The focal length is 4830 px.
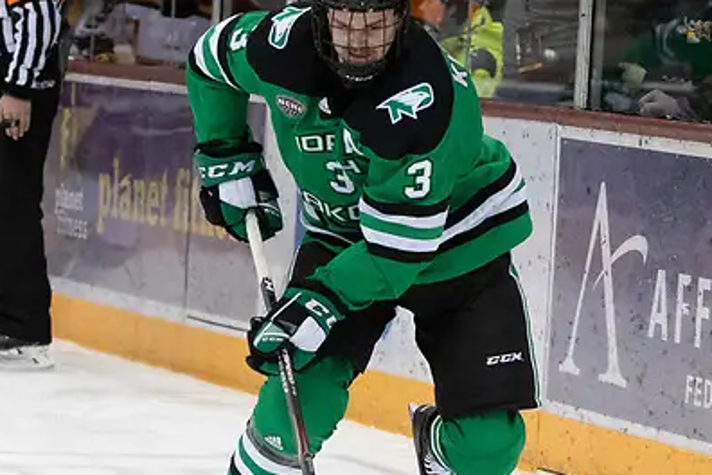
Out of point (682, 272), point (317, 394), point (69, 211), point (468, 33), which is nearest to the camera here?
point (317, 394)

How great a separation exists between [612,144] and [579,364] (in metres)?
0.52

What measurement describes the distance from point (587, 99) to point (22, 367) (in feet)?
9.20

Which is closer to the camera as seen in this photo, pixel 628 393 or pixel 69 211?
pixel 628 393

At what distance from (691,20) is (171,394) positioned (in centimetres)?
277

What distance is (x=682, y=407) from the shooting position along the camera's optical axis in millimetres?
10531

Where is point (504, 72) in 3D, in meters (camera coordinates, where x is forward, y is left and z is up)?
(12.22, -0.37, 0.42)

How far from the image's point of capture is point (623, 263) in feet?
35.8

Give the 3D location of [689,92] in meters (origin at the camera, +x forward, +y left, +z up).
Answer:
(10.98, -0.76, 0.33)

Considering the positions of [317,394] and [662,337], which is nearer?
[317,394]

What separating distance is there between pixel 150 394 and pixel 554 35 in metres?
1.98

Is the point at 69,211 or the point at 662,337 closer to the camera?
the point at 662,337

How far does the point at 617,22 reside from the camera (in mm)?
11519

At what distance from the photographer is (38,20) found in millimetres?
13473

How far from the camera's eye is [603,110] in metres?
11.5

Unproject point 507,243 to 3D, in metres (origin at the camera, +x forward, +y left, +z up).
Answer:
(8.55, -0.27, -0.01)

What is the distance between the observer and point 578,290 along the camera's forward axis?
36.8 feet

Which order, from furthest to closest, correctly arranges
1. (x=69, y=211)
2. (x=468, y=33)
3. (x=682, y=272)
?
(x=69, y=211) → (x=468, y=33) → (x=682, y=272)

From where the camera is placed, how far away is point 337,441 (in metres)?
12.1

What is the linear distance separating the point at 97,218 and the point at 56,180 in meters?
0.39

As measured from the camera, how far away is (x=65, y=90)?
15.1m

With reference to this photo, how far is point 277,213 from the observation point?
337 inches

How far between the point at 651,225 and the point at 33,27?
3174mm
